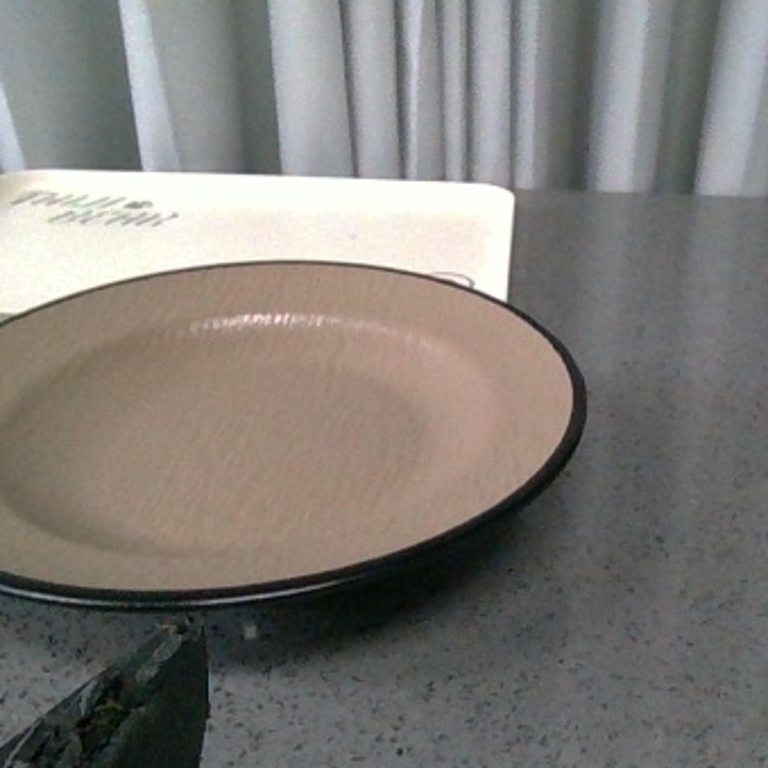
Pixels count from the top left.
(1) Question for the scene: gripper goes 4 inches ahead in its facing direction — is the plate @ (282, 429) still beyond it? Reply YES or NO.
Solution: YES.
(2) What's the sideways correction so the jaws line up with the plate @ (282, 429)?
Solution: Left by 3.3 inches.
